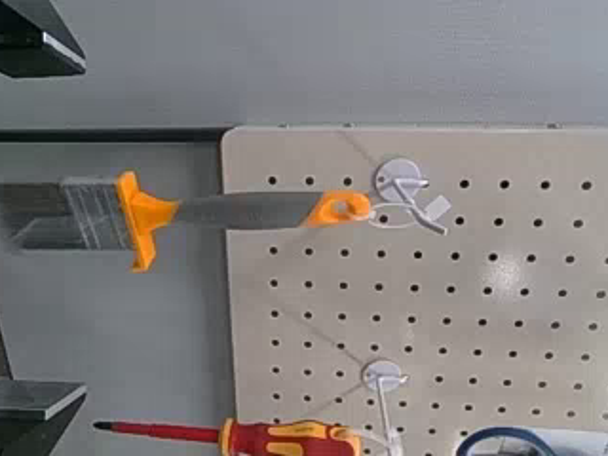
### camera to the spot at (48, 388) distance pls
(in centimetres) A rough figure will do. Answer in JSON.
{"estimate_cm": 12}

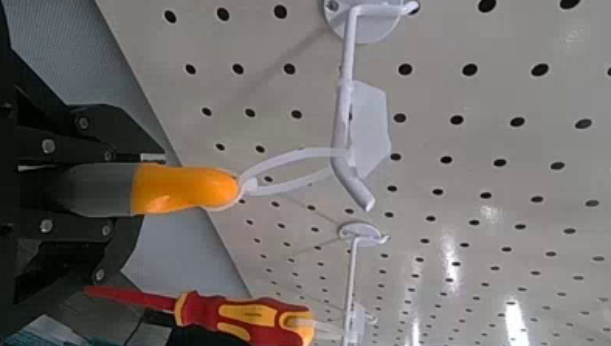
### camera to the spot at (441, 41) distance pls
(in centimetres) A rough figure will do. Answer in JSON.
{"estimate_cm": 15}

